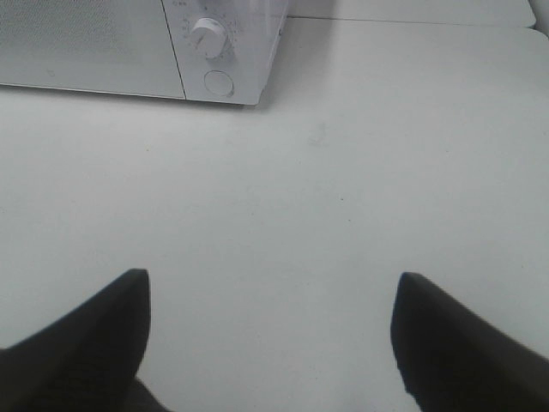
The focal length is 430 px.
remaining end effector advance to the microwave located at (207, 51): 14.8 inches.
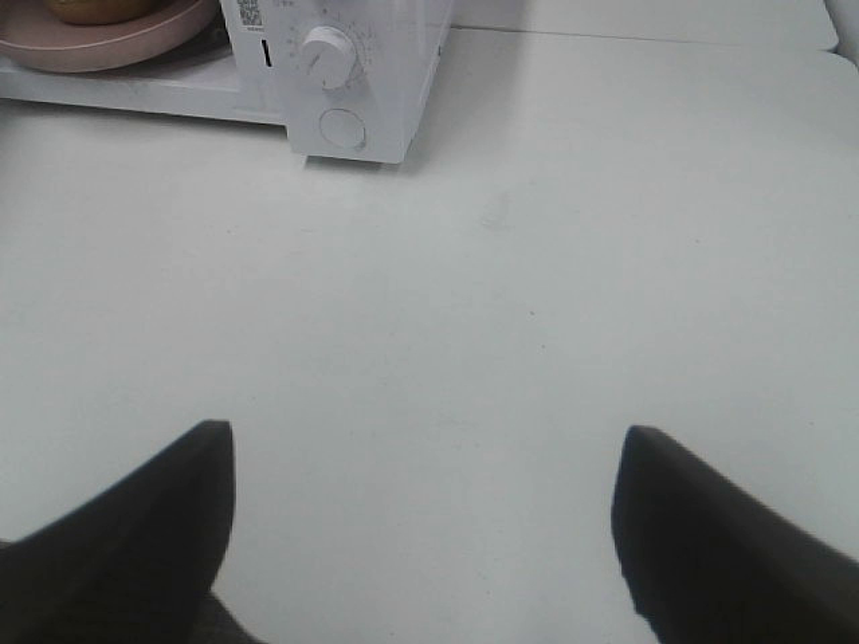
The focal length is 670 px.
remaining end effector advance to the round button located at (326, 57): 14.5 inches.
